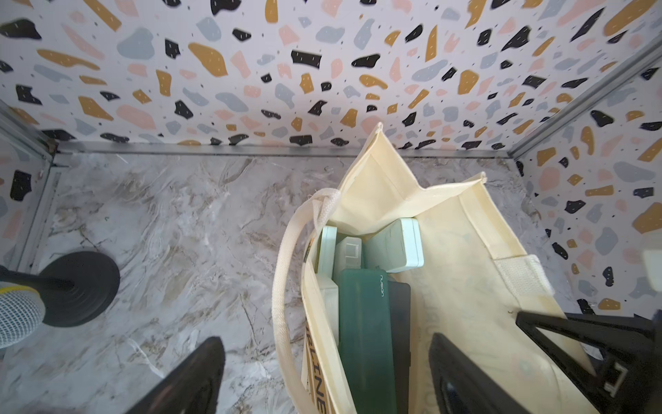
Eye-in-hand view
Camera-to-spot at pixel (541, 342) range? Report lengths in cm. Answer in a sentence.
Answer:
Relative to the camera, the spot at pixel (541, 342) sits at a depth of 20.5 cm.
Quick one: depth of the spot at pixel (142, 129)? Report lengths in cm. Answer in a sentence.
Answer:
In camera coordinates, the spot at pixel (142, 129) has a depth of 47.5 cm.
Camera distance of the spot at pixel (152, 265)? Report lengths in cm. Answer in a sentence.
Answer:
From where the picture was taken, the spot at pixel (152, 265) is about 41.9 cm away.
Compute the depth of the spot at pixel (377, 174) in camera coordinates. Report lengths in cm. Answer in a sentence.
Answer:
The range from the camera to the spot at pixel (377, 174) is 24.3 cm.
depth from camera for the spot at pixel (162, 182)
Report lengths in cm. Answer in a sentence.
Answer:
The z-distance from the camera to the spot at pixel (162, 182) is 47.6 cm.
